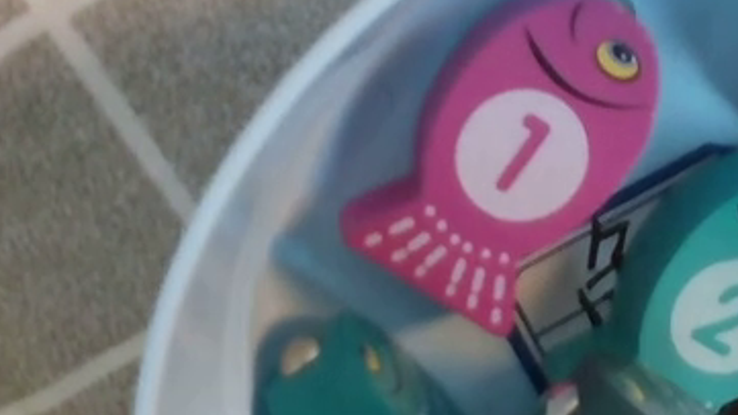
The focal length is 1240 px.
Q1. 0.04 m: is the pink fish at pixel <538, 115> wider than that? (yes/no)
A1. No.

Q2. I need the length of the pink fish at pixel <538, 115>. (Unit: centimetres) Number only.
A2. 3.8

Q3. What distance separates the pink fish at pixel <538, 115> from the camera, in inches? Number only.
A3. 5.3

